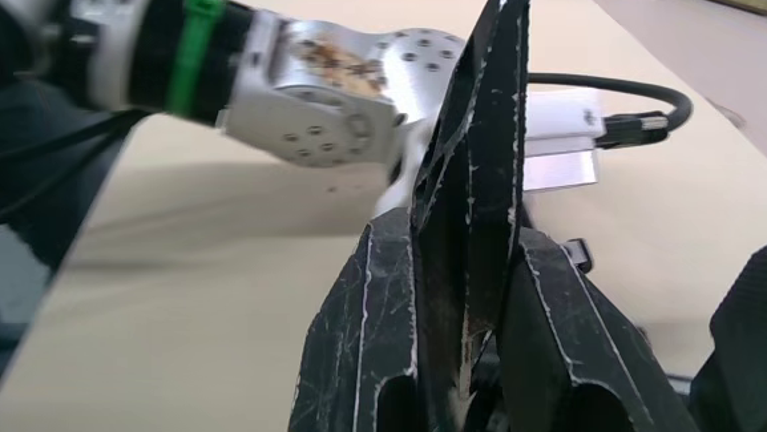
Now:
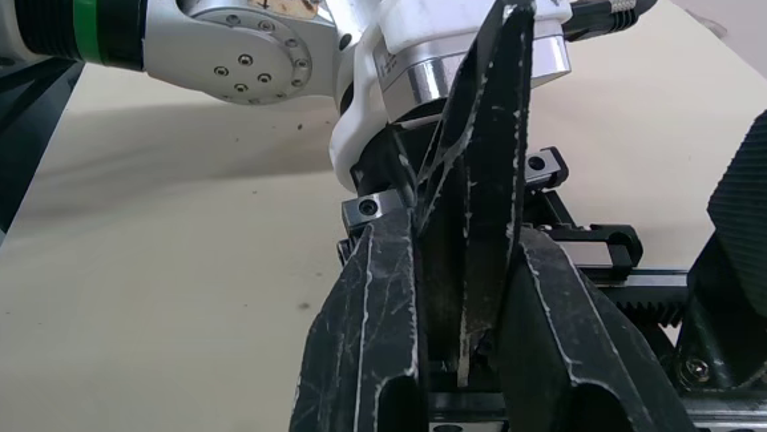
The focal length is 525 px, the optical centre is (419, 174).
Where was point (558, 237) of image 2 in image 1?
hidden
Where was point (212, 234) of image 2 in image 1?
[254, 294]
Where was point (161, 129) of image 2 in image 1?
[212, 189]
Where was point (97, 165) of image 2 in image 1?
[154, 220]
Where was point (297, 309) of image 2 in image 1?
hidden
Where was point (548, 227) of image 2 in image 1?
hidden
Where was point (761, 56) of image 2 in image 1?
out of view
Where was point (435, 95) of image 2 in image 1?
hidden
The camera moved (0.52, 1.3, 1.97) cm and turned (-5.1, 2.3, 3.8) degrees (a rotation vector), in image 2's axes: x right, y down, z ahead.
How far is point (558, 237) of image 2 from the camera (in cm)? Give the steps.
Same point in image 1: hidden, so can't triangulate
Depth by eye ≈ 13.1 cm
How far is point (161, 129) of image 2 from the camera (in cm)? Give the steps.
Same point in image 1: (212, 189)
Lens distortion: small
With the camera's turn undone = (212, 189) rotated by (5.1, -2.3, -3.8) degrees = (187, 157)
Parallax in y = 157 - 129 = 28 px
Pixels from centre = 157 - 174 = -17 px
Depth = (focal length * move down - pixels from centre * move ahead) / parallax = (525 * 1.3 - (-17) * 1.97) / 28 = (682.5 - (-33.49)) / 28 = 715.99 / 28 = 25.6 cm
